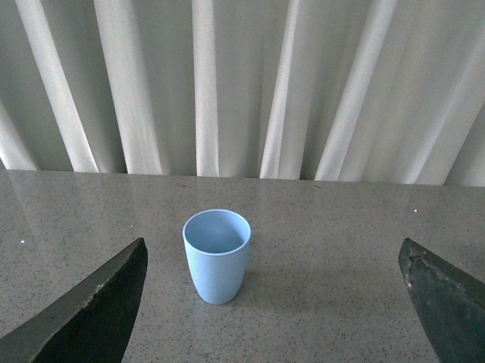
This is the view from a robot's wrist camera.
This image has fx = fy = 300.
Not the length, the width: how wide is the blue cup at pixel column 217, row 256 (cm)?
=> Something like 7.1 cm.
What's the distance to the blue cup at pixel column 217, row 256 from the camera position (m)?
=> Its depth is about 0.314 m.
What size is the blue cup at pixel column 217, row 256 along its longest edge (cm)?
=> I'd guess 11.8 cm.
